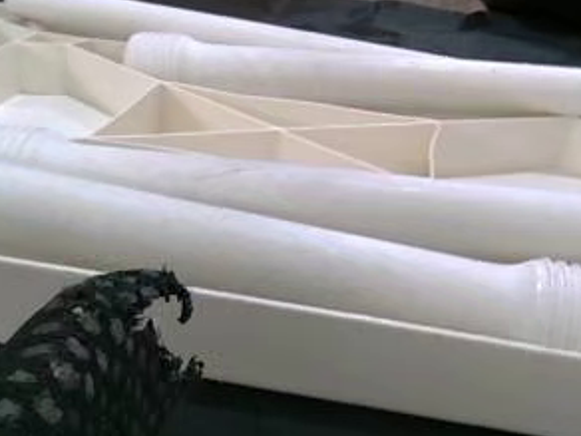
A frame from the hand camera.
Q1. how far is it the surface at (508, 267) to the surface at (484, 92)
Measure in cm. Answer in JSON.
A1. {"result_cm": 24.8}

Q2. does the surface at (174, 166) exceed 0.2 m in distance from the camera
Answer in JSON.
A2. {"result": true}

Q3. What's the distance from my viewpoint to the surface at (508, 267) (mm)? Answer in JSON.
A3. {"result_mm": 256}

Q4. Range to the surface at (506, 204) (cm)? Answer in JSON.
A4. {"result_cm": 28.6}

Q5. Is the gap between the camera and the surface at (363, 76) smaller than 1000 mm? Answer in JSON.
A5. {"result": true}

